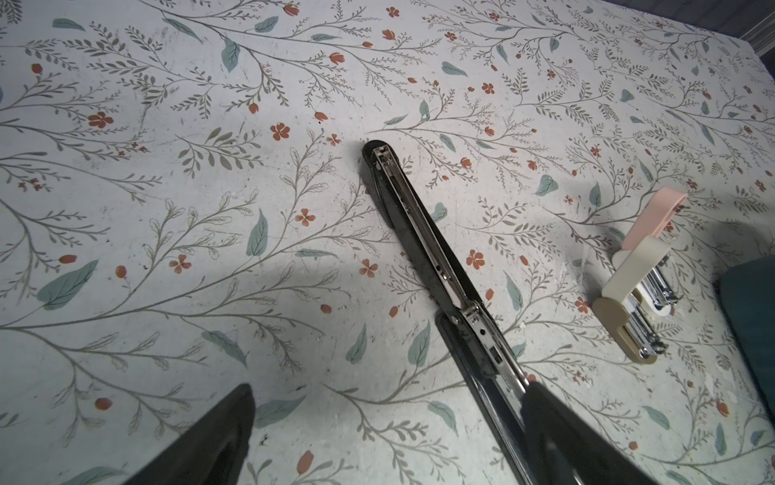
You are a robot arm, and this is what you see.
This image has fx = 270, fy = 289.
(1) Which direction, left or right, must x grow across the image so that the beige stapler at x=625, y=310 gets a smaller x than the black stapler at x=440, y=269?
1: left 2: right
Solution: 1
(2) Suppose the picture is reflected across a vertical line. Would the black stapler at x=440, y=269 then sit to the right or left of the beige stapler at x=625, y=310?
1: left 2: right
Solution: 2
